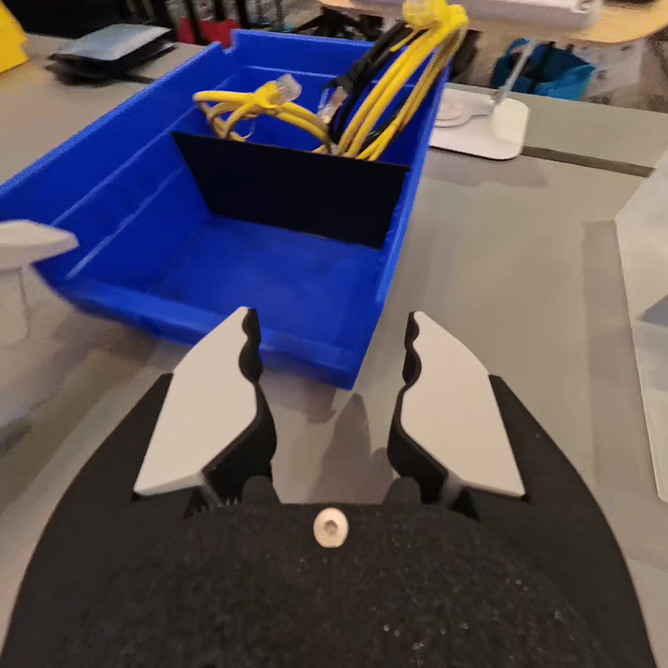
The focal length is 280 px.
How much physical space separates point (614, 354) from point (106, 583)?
0.296m

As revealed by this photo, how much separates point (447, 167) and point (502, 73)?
6.165ft

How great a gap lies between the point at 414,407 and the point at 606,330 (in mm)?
239

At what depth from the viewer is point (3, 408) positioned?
19.2 centimetres

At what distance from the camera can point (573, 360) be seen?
20.6cm

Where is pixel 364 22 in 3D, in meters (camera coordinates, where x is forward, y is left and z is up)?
(1.287, -0.140, 1.432)

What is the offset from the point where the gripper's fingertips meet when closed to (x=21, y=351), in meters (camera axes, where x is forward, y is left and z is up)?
(0.071, 0.239, -0.024)

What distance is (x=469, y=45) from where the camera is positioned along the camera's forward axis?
1724mm

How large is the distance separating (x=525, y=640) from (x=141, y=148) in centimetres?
30.6

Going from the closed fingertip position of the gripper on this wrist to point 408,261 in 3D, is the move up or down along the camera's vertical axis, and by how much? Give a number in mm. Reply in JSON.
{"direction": "up", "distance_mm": 56}

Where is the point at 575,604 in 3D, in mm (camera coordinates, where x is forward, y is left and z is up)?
(44, -38, -43)

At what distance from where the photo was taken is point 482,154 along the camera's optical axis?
0.338 metres

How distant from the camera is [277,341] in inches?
6.22

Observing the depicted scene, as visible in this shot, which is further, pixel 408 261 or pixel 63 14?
pixel 63 14

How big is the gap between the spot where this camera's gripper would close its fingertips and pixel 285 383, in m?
0.081

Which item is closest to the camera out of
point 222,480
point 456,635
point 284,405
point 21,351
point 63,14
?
point 456,635

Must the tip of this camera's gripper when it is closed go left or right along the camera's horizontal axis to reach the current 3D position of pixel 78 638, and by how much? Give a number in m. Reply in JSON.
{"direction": "left", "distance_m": 0.034}

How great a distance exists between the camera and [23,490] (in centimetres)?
16.7

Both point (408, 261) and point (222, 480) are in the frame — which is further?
point (408, 261)

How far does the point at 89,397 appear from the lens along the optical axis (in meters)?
0.196

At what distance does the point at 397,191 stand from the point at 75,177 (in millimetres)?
213

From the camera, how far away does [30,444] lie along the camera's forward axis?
180mm

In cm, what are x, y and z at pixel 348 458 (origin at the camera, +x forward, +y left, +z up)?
(17.5, -0.9, -7.8)

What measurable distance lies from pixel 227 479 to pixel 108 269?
21.4 centimetres

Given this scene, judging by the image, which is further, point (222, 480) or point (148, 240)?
point (148, 240)

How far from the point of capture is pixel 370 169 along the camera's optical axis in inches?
7.88

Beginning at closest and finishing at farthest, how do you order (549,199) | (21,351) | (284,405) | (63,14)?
(284,405) → (21,351) → (549,199) → (63,14)
